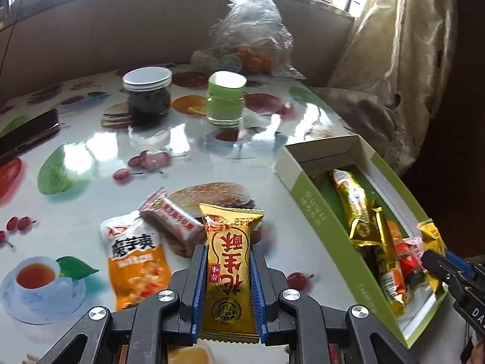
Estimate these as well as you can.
Question: nearer the camera? the fruit-print table at (79, 175) or the gold snack packet at (228, 263)
Answer: The gold snack packet.

Question: is the green-lidded jar at (226, 99) over 3 centimetres wide
Answer: Yes.

Question: What's the camera depth reading for the orange-and-white snack bag at (136, 260)? Roughly is fine.
Answer: ~17 centimetres.

